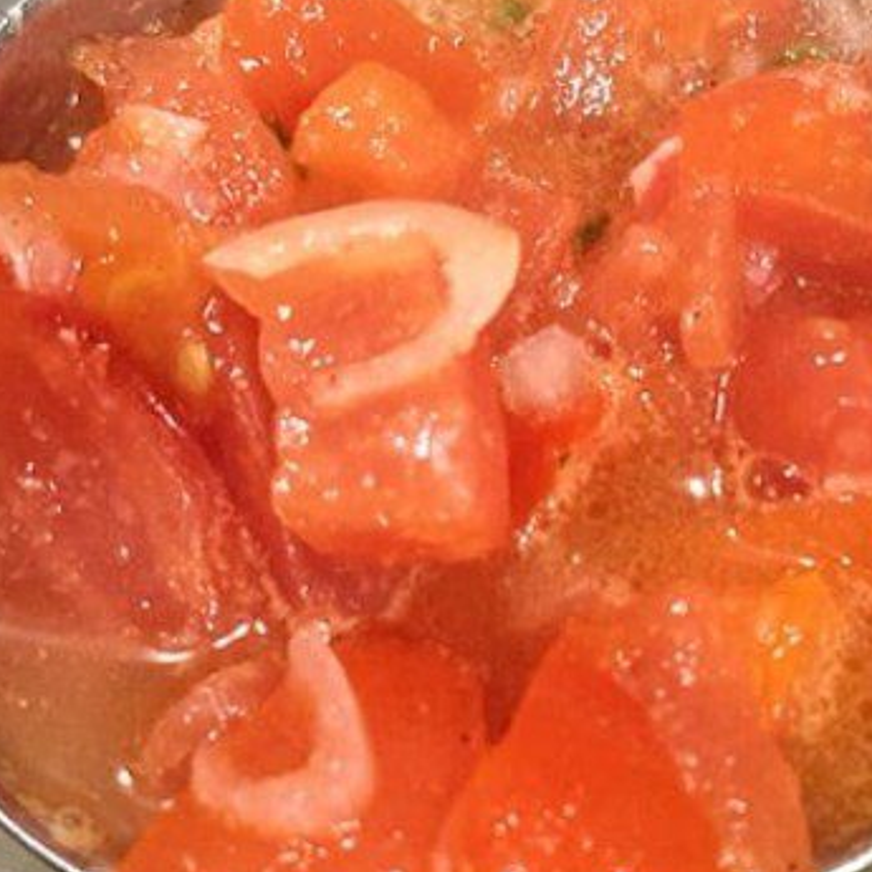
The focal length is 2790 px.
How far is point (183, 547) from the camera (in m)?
0.19
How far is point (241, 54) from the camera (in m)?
0.21
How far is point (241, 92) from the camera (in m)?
0.21
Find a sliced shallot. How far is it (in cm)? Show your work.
Pixel: (382, 223)
Edges: (203, 264), (509, 291)
Span in pixels = sqrt((509 - 203)^2 + (291 - 264)^2) = 307 px
True span: about 2.0 cm
Depth = focal length * true span / span in pixels = 2790 * 2.0 / 307 = 18.2 cm
